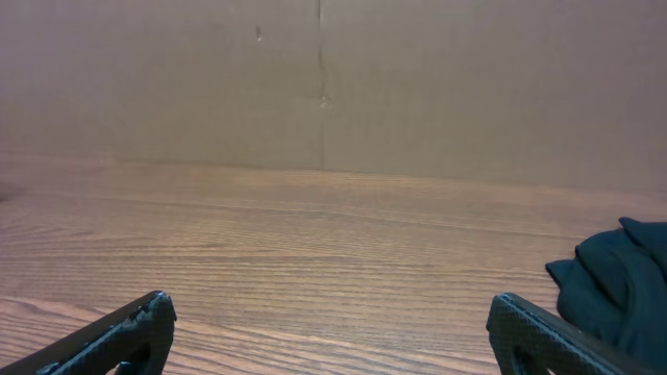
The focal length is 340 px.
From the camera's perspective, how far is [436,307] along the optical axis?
33.5 centimetres

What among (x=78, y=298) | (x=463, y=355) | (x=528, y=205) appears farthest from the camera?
(x=528, y=205)

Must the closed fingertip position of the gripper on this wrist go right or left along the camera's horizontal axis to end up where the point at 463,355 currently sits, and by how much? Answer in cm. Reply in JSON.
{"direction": "right", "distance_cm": 11.4}

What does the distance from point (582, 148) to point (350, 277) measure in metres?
0.46

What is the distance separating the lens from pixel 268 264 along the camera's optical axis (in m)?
0.40

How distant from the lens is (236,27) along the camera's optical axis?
545 mm

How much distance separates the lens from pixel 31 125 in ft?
2.28

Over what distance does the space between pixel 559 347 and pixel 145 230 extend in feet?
1.62

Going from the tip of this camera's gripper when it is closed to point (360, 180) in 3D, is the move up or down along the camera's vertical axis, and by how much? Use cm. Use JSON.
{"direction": "up", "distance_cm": 4.4}

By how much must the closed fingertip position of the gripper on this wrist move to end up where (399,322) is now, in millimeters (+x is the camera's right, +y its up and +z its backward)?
(66, -94, -224)

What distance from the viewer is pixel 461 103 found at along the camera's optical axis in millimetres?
548

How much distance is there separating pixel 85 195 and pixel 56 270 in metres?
0.21

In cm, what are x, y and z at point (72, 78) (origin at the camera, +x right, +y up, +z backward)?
(-48.6, 20.2, -63.0)

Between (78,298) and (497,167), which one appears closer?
(78,298)

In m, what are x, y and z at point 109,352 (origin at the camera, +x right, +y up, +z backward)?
(-0.045, -0.034, -0.069)

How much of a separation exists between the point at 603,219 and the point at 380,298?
377 mm

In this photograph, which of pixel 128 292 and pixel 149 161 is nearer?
pixel 128 292

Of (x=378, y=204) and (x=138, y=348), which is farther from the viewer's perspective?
(x=378, y=204)

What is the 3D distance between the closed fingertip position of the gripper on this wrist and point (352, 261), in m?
0.31

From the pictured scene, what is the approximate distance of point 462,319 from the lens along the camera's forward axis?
0.32m

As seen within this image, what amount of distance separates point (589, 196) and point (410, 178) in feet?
0.95

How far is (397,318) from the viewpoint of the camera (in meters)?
0.32

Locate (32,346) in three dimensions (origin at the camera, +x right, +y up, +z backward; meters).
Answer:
(-0.262, -0.141, -0.296)

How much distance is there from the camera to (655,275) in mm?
329

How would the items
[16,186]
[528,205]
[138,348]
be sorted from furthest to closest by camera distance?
[16,186]
[528,205]
[138,348]

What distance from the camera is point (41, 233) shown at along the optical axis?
0.45 m

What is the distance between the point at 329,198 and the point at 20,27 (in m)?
0.63
